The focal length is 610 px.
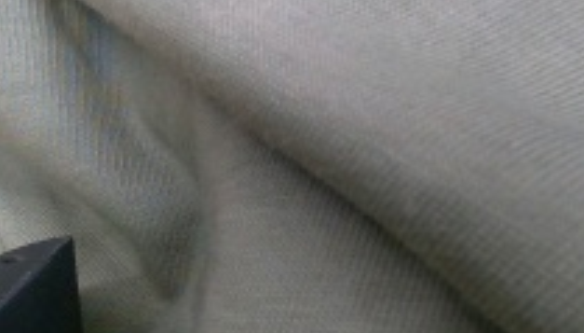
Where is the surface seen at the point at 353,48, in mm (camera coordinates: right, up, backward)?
(7, 13, -70)

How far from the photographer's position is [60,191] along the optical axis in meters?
0.095

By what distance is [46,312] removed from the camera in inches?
3.10

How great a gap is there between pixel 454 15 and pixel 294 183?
26mm

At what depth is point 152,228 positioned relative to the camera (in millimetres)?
90

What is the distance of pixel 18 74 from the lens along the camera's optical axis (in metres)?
0.089

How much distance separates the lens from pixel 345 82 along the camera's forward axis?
0.219 ft

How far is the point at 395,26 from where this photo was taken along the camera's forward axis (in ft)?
0.233

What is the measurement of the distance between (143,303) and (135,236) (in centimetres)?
1.1

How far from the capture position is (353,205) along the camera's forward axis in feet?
0.218

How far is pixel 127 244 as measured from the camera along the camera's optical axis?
0.092 metres

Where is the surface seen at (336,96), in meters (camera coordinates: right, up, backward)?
(0.005, 0.007, -0.066)

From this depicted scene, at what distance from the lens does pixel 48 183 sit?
0.310 ft

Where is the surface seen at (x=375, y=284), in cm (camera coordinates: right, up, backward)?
(0.9, -1.3, -6.4)
